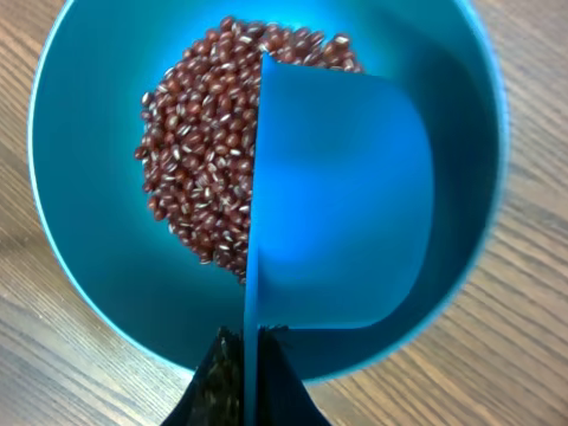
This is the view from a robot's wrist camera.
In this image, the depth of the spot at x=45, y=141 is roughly 0.14 m.
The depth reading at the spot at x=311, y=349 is 0.15 m.
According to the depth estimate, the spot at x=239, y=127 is 0.17 m from the camera.
